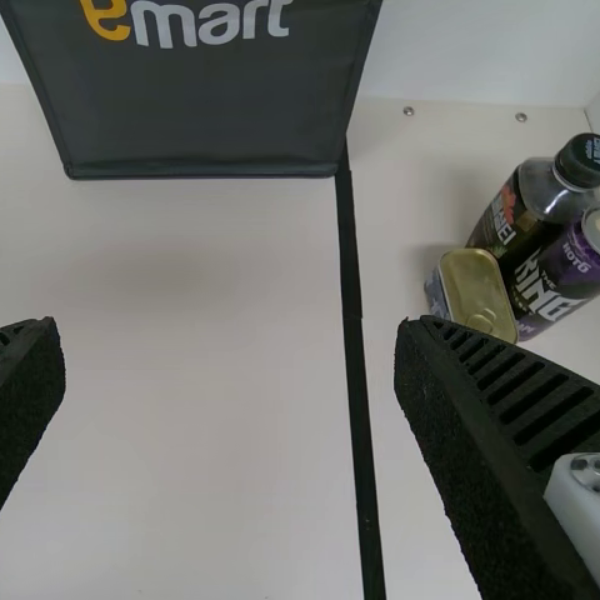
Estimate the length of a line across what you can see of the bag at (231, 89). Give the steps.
True span: about 28.1 cm
Opposite edges: (35, 89), (356, 89)
Span in pixels = 356 - 35 = 321 px
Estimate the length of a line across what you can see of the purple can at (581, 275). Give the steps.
True span: about 5.2 cm
Opposite edges: (559, 239), (594, 296)
Span in pixels = sqrt((594 - 559)^2 + (296 - 239)^2) = 67 px
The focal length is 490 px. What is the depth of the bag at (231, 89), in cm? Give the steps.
Depth = focal length * true span / span in pixels = 490 * 28.1 / 321 = 42.9 cm
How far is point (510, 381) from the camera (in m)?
0.086
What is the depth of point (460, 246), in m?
0.511
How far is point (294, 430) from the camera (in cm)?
42.3
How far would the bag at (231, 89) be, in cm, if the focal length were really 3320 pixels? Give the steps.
Depth = focal length * true span / span in pixels = 3320 * 28.1 / 321 = 290.6 cm
